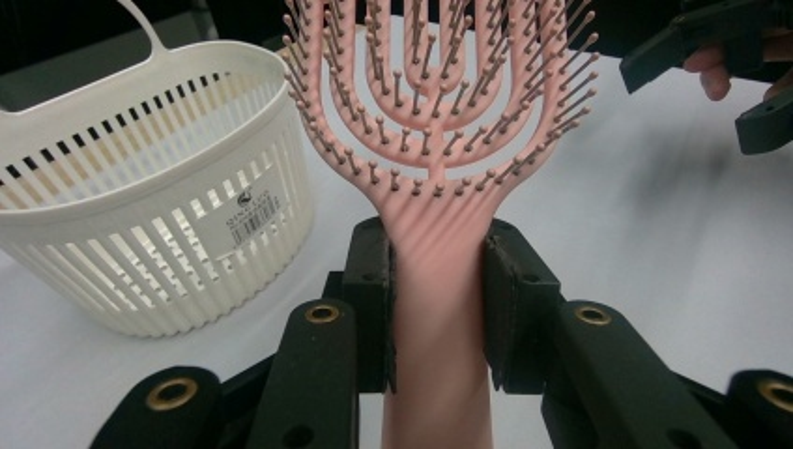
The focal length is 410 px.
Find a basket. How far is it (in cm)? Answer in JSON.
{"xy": [158, 206], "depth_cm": 16.2}
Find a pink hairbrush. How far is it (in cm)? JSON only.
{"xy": [436, 206], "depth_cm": 8.3}
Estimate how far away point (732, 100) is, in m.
0.37
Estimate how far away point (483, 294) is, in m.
0.09
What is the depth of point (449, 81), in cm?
8.4
